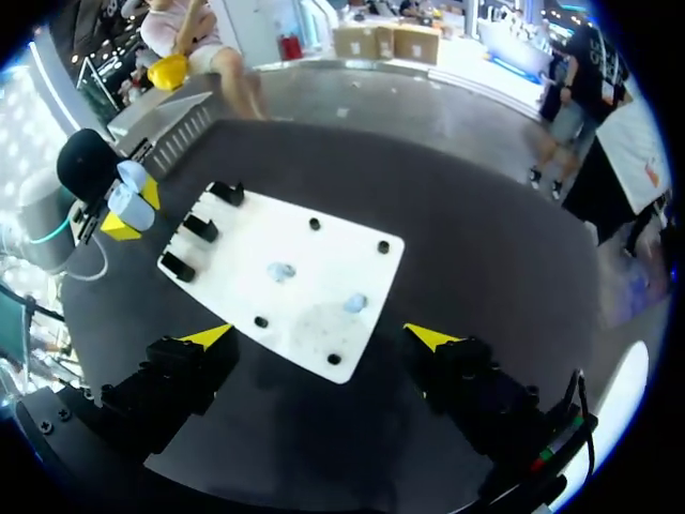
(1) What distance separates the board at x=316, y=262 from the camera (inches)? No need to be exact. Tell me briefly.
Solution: Depth: 9 inches.
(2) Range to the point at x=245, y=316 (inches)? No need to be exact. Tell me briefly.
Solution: 9 inches.
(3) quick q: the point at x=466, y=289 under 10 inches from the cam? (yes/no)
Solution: Yes
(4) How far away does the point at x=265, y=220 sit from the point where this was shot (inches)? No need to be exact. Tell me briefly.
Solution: Roughly 11 inches from the viewpoint.
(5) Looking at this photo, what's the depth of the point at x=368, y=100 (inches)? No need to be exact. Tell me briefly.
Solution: 65 inches.
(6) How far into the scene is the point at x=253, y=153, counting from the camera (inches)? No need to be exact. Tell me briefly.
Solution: Maybe 13 inches.
